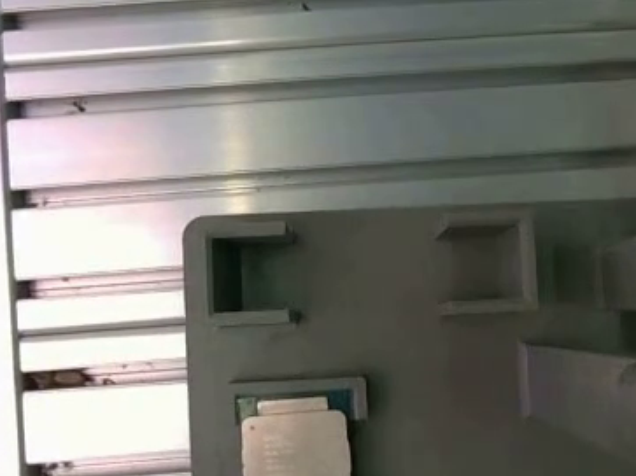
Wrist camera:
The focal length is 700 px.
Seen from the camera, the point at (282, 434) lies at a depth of 0.28 m.
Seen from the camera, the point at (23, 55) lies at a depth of 0.32 m.
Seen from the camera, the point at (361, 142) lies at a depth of 0.31 m.
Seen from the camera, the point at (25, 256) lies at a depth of 0.31 m.
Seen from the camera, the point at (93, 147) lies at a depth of 0.31 m.
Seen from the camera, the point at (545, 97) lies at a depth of 0.31 m.
